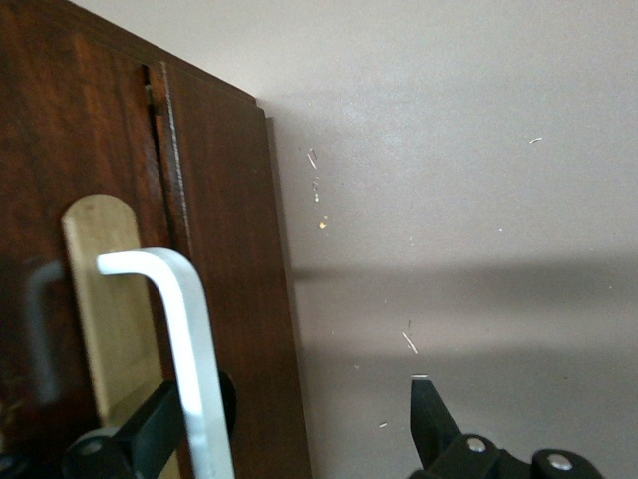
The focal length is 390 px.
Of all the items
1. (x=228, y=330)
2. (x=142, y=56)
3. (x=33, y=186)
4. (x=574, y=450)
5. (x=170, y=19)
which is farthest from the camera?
(x=170, y=19)

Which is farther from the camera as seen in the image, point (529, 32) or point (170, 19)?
point (170, 19)

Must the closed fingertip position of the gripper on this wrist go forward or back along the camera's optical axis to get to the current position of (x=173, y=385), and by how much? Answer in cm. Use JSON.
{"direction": "back", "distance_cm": 2.1}

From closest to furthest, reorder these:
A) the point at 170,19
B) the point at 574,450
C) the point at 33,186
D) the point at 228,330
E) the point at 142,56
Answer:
the point at 33,186
the point at 142,56
the point at 228,330
the point at 574,450
the point at 170,19

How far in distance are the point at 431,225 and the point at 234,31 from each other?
0.190 m

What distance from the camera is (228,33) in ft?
0.885

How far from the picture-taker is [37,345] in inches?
4.59

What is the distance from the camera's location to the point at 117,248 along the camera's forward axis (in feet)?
0.473

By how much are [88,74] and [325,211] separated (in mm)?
159

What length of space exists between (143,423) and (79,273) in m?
0.054

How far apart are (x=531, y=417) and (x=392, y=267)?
0.426 ft

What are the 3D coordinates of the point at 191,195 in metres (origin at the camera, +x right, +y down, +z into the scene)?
(-0.060, -0.023, 0.179)

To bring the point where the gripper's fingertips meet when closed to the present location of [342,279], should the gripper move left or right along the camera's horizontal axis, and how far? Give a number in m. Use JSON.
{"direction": "right", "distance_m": 0.025}

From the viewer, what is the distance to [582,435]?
0.238 metres

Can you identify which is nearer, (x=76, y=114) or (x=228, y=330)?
(x=76, y=114)

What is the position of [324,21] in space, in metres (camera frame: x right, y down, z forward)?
(0.002, -0.144, 0.249)

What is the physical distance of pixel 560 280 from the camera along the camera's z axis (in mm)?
229

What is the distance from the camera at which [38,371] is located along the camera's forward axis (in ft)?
0.381

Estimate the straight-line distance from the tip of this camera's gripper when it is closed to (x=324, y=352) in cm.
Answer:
11.9

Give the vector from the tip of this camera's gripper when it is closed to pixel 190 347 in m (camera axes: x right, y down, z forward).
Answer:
(-0.034, -0.027, -0.035)

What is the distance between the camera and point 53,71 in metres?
0.129

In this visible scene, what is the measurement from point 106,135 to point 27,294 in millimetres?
65

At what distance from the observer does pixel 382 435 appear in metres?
0.277

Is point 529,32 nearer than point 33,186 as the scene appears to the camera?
No

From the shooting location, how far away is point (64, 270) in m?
0.126

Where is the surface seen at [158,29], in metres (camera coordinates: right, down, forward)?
(-0.122, -0.159, 0.285)

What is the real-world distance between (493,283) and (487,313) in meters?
0.020
